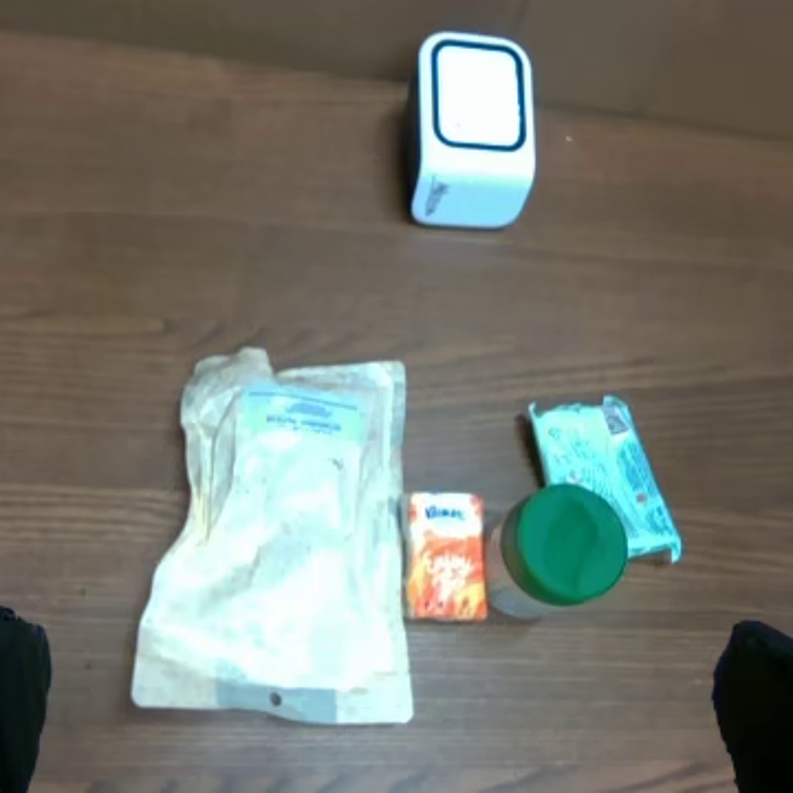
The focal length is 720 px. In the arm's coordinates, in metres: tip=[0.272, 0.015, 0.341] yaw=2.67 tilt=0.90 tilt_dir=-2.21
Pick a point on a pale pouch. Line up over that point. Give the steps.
Pale pouch: pixel (272, 635)
Going straight down, the gripper lands at: (250, 705)
Offset right in the picture ≈ 0.009 m
Offset up in the picture ≈ 0.037 m
Picture right, in the arm's axes = (cos(yaw), sin(yaw)) = (cos(2.67), sin(2.67)) = (-0.891, 0.454)
Picture up, in the arm's axes = (-sin(yaw), cos(yaw)) = (-0.454, -0.891)
Move = offset right × picture right + offset up × picture up = 0.009 × (-0.891, 0.454) + 0.037 × (-0.454, -0.891) = (-0.025, -0.029) m
Target = tip + move = (0.272, 0.015) + (-0.025, -0.029) = (0.247, -0.014) m
Distance to move = √((-0.025)² + (-0.029)²) = 0.038 m
Lined up to begin with (within 0.02 m)? 0.038 ≥ 0.02, so no
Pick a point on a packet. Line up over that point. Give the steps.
Packet: pixel (443, 514)
Going straight down, the gripper lands at: (250, 705)
Offset right in the picture ≈ 0.109 m
Offset up in the picture ≈ 0.110 m
Picture right, in the arm's axes = (cos(yaw), sin(yaw)) = (cos(2.67), sin(2.67)) = (-0.891, 0.454)
Picture up, in the arm's axes = (-sin(yaw), cos(yaw)) = (-0.454, -0.891)
Move = offset right × picture right + offset up × picture up = 0.109 × (-0.891, 0.454) + 0.110 × (-0.454, -0.891) = (-0.147, -0.049) m
Target = tip + move = (0.272, 0.015) + (-0.147, -0.049) = (0.125, -0.034) m
Distance to move = √((-0.147)² + (-0.049)²) = 0.155 m
Lined up to begin with (within 0.02 m)? 0.155 ≥ 0.02, so no
